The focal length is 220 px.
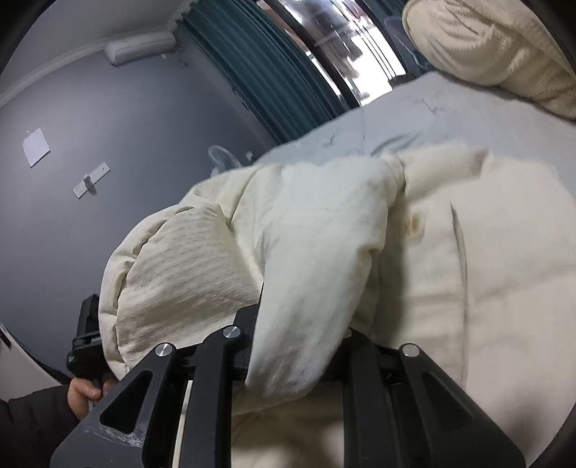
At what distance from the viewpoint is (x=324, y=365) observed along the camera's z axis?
67 mm

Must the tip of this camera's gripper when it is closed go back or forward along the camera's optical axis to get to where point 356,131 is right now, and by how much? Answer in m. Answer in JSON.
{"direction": "forward", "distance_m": 0.469}

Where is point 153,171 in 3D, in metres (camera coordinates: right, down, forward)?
(-1.083, -0.517, 1.496)

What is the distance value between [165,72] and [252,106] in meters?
1.122

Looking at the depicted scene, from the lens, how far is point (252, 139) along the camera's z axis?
8.420 ft

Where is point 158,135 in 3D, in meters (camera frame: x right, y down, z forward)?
(-1.132, -0.879, 1.554)

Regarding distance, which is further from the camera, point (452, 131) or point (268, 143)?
point (268, 143)

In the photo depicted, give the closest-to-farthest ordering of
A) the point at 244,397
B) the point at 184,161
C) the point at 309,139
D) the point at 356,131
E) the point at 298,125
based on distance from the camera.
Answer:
1. the point at 244,397
2. the point at 356,131
3. the point at 309,139
4. the point at 184,161
5. the point at 298,125

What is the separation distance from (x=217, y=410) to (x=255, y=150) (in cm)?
276.7

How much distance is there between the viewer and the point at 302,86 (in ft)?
6.314

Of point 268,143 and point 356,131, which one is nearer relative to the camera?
point 356,131

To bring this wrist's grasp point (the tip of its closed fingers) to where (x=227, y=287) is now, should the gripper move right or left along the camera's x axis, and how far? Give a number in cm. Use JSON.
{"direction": "left", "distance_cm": 3.6}

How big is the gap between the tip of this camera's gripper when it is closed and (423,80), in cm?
96.0

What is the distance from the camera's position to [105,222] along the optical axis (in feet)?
3.735

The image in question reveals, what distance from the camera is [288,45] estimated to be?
5.348 ft

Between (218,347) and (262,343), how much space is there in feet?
0.051

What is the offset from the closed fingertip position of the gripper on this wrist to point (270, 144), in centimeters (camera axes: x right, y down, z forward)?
(-21.7, -117.1, 246.5)

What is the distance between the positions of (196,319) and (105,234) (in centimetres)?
156.5

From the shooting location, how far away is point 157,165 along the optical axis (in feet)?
5.027

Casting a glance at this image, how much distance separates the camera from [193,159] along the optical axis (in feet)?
6.006

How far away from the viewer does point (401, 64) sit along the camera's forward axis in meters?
1.585

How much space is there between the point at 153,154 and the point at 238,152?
3.409 ft

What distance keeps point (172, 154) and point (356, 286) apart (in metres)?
2.021

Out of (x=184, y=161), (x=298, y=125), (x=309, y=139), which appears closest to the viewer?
(x=309, y=139)

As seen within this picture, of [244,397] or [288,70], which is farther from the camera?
[288,70]

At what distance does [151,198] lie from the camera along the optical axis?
1.459 metres

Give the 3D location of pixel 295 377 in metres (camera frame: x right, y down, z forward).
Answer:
(0.002, 0.050, 0.068)
